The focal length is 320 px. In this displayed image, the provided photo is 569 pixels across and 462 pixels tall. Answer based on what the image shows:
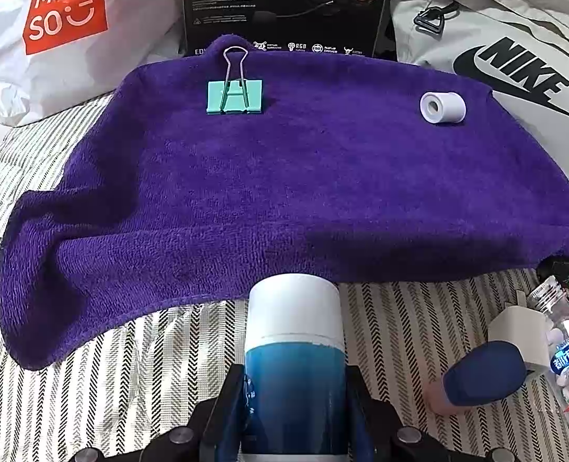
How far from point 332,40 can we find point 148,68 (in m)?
0.199

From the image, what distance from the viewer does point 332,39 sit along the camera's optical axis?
31.6cm

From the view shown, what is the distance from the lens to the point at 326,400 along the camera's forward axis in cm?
8.5

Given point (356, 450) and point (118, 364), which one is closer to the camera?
point (356, 450)

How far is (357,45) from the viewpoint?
0.322 m

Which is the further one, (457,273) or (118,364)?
(457,273)

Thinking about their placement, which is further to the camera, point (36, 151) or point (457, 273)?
point (36, 151)

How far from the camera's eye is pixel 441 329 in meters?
0.134

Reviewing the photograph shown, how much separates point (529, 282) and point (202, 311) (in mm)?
189

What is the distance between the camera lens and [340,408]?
86 mm

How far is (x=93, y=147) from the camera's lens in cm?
16.2

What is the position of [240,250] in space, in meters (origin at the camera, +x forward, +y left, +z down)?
(0.119, 0.016, 0.007)

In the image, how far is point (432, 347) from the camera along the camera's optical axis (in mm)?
128

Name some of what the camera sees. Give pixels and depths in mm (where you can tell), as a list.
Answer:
- white shopping bag [74, 20]
- striped bedding [89, 401]: 105 mm
- blue-and-white canister [293, 380]: 87 mm
- purple towel [298, 182]: 186 mm
- binder clip [236, 95]: 229 mm

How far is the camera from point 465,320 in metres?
0.137

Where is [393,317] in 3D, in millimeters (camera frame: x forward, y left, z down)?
(137, -50, 39)

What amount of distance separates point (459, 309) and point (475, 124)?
20.5cm

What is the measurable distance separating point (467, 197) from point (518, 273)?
0.061 metres
